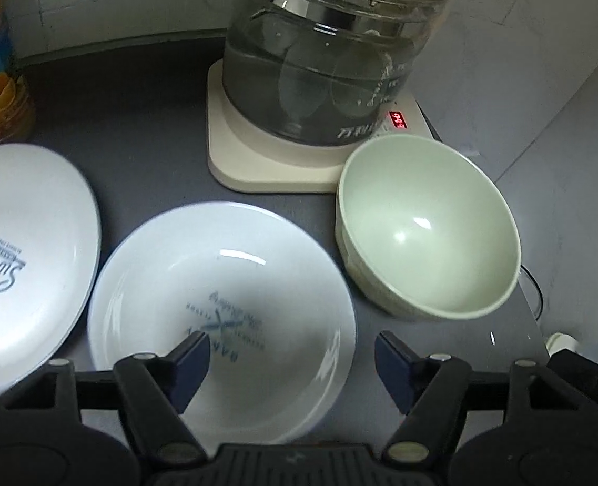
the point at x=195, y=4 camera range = 0.325 meters
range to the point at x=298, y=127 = 0.279 meters
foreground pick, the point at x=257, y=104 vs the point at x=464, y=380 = the point at x=464, y=380
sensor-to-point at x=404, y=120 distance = 0.378 meters
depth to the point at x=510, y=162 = 0.866 meters
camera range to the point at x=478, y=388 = 0.087 meters
